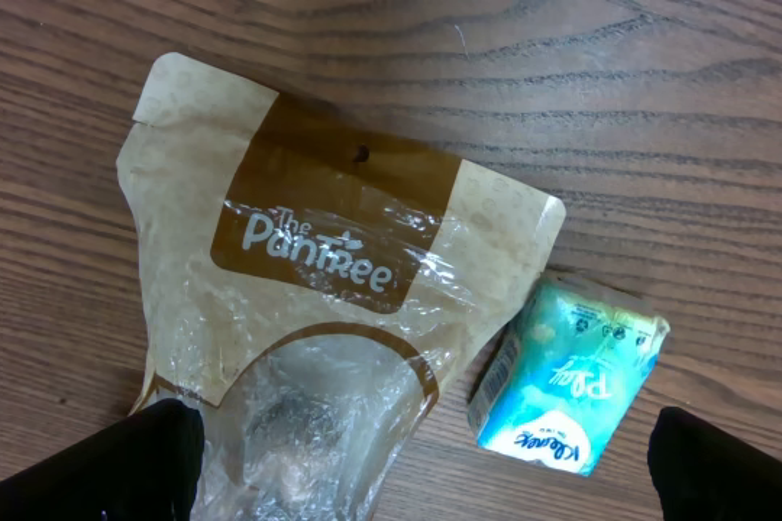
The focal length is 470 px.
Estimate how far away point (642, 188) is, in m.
0.181
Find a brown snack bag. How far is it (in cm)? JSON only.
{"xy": [343, 248], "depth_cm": 16.6}
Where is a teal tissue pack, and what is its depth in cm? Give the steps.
Pixel: (572, 363)
Edges: (502, 343), (627, 407)
Size in pixels = √((627 - 502)² + (407 - 343)²) = 140 px
Actual size ≈ 5.4 cm
Depth = focal length × actual size / size in pixels = 470 × 5.4 / 140 = 18.1 cm
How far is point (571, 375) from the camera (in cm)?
17.6
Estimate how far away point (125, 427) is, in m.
0.078
